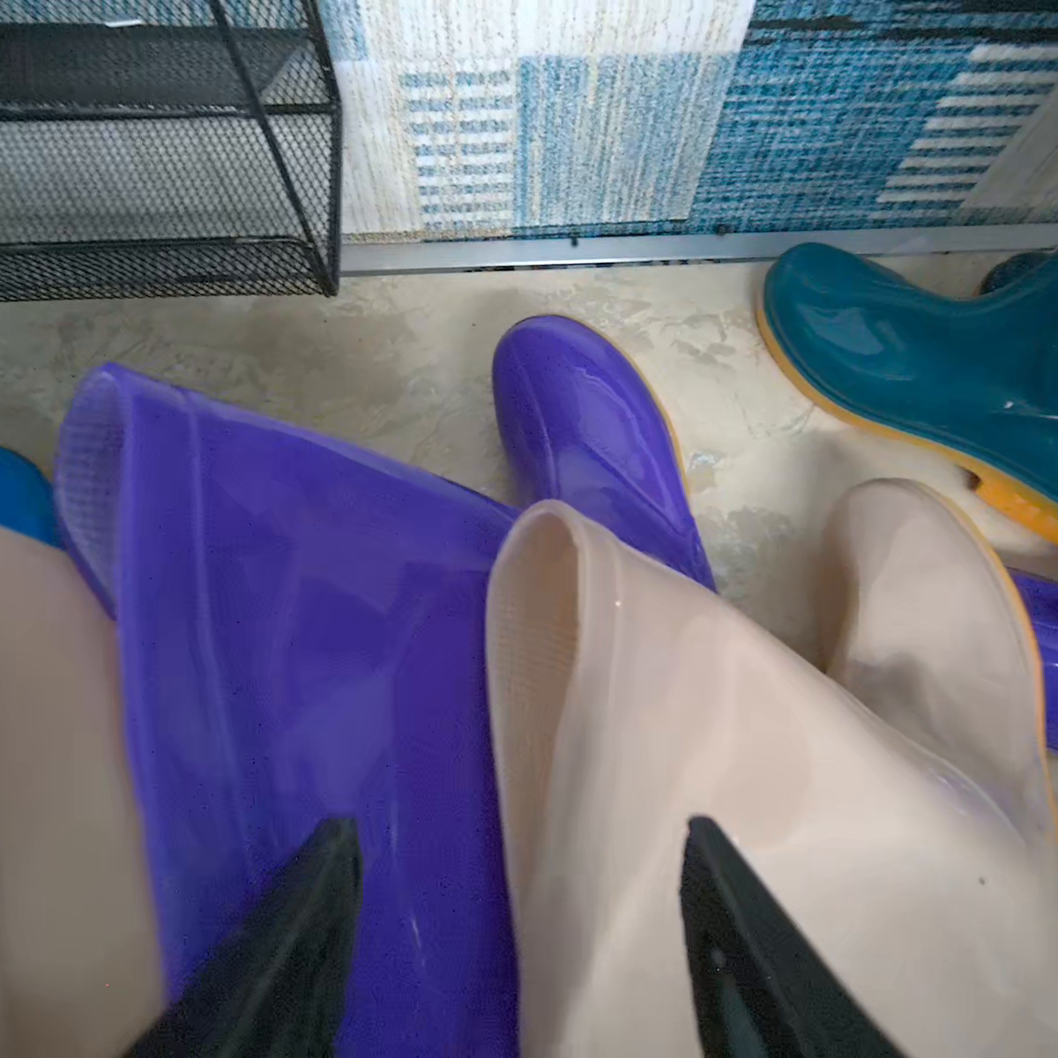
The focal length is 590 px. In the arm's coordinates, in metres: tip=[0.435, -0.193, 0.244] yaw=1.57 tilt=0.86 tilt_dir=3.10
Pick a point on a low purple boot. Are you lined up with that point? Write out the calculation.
Low purple boot: pixel (585, 431)
Spot straight below the gripper: (507, 799)
Offset right in the picture ≈ 0.036 m
Offset up in the picture ≈ 0.154 m
Picture right, in the arm's axes = (cos(yaw), sin(yaw)) = (cos(1.57), sin(1.57)) = (0.001, 1.000)
Picture up, in the arm's axes = (-sin(yaw), cos(yaw)) = (-1.000, 0.001)
Move = offset right × picture right + offset up × picture up = 0.036 × (0.001, 1.000) + 0.154 × (-1.000, 0.001) = (-0.154, 0.036) m
Target = tip + move = (0.435, -0.193) + (-0.154, 0.036) = (0.281, -0.157) m
Distance to move = √((-0.154)² + 0.036²) = 0.158 m
Lined up (within 0.02 m)? 0.158 ≥ 0.02, so no
